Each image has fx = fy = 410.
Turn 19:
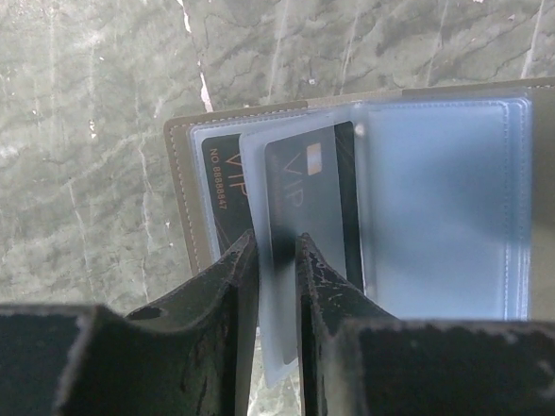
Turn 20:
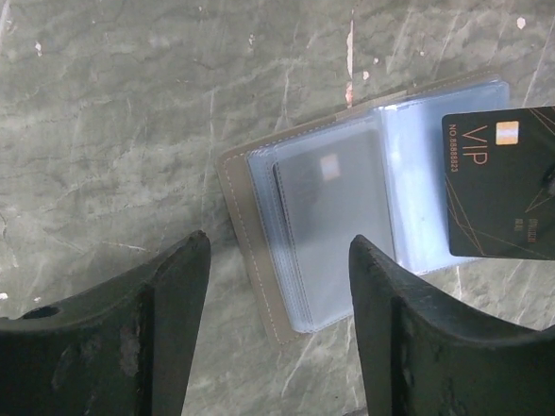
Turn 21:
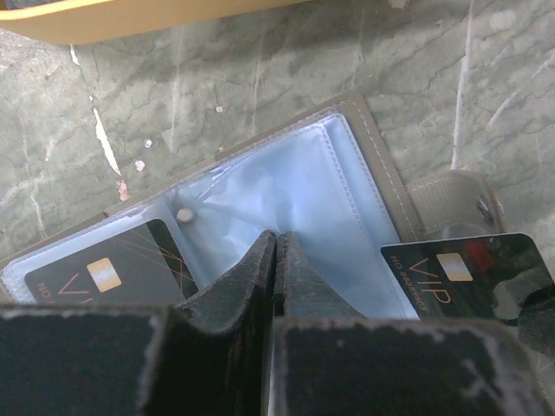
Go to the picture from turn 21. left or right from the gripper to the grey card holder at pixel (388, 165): right
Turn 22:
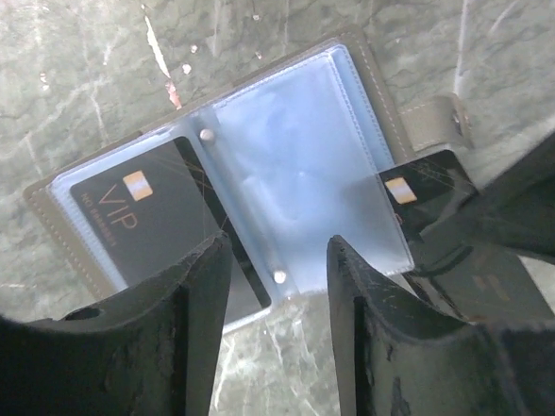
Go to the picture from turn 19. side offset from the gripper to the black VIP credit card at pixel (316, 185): 0.5 inches to the right
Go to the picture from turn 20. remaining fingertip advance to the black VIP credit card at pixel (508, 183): 1.6 inches
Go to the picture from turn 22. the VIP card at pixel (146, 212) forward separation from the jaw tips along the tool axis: 0.8 inches
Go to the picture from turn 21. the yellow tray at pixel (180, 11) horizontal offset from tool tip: 1.1 inches to the left
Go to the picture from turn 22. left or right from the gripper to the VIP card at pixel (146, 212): left
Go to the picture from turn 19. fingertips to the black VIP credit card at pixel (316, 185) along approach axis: 0.7 inches
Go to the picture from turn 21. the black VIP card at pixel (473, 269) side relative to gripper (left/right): right
